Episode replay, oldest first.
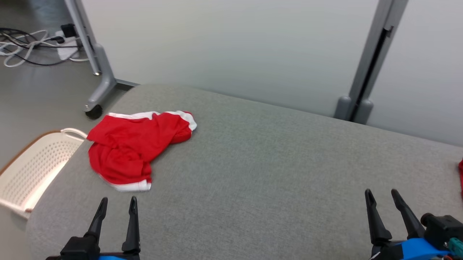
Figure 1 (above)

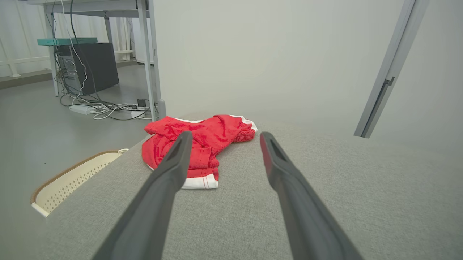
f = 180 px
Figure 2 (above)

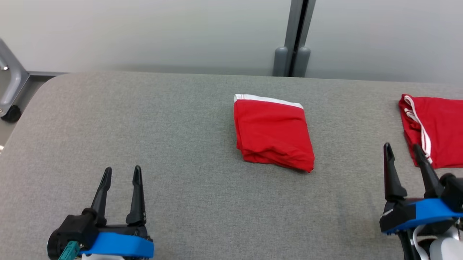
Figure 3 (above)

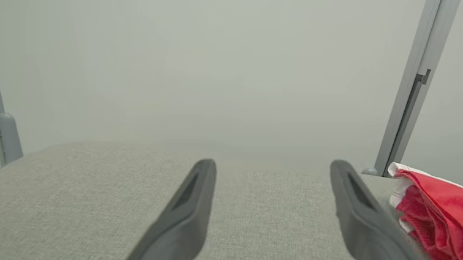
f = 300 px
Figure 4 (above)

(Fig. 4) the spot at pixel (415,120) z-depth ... 65.7 cm
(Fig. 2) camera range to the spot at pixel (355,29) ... 61.0 cm
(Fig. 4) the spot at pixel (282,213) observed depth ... 32.4 cm
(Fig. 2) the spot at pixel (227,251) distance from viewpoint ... 19.7 cm
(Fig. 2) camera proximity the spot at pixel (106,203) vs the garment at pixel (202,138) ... the spot at pixel (106,203)
